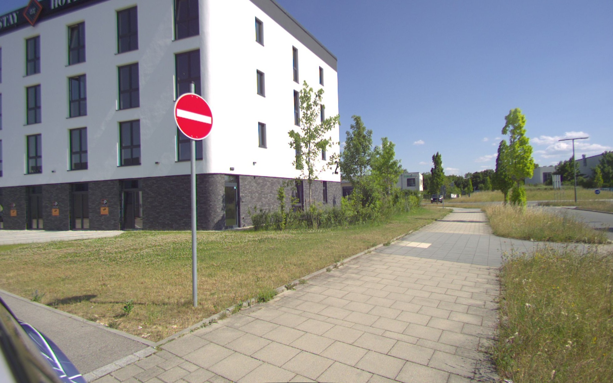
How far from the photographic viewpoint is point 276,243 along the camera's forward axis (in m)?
9.73

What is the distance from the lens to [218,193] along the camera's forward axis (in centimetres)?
1632

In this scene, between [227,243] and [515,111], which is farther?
[515,111]

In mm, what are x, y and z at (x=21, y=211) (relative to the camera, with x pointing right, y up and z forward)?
(-18522, -1344, 21052)

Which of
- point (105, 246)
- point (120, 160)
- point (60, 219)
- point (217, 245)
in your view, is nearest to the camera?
point (217, 245)

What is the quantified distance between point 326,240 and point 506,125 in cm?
1372

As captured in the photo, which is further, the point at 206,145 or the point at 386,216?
the point at 386,216

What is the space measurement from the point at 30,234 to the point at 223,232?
43.5 feet

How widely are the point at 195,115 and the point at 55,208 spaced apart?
21.2m

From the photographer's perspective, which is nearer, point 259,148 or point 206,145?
point 206,145

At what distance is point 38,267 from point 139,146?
11162 millimetres

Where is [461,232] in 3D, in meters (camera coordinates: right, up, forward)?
(6.29, -1.62, 12.56)

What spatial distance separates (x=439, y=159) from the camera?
46.1m

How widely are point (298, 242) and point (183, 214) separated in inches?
366

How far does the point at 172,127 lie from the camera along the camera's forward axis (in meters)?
17.0

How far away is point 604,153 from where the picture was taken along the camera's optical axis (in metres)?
69.6

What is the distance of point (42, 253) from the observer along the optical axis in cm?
1037

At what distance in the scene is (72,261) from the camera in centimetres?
852

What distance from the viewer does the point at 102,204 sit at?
18.6m

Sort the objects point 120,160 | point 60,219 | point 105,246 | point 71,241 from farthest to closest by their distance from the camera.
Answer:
point 60,219 → point 120,160 → point 71,241 → point 105,246

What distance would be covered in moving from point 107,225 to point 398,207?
19108 mm

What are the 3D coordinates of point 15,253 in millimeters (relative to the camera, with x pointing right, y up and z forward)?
(-9652, -2073, 10723)

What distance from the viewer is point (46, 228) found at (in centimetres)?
2024
